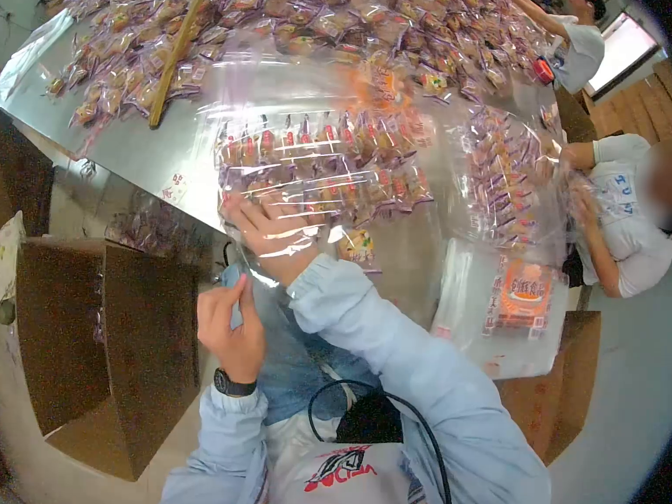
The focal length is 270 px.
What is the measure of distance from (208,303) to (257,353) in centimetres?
8.7

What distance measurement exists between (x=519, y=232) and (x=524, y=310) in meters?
0.175

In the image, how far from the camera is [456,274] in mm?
458

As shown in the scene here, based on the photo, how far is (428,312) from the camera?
0.470m

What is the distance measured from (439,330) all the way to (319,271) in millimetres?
264

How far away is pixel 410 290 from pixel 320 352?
0.675 ft

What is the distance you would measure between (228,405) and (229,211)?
0.265 m

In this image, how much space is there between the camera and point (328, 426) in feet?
1.245

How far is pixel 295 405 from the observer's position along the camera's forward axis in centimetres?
42.7

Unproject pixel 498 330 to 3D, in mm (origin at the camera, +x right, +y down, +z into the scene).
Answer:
(339, 158, 464)

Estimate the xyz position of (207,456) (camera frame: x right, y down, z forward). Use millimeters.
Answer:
(-181, 312, 282)

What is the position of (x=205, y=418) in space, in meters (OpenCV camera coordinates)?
(-0.173, 0.234, 0.289)

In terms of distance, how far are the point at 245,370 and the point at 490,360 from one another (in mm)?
472

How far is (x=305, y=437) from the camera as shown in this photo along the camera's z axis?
0.379 metres

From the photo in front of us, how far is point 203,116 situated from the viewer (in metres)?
0.408

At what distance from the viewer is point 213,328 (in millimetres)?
274

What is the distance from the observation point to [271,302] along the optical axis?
497 millimetres

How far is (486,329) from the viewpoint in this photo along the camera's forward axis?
45.7 centimetres
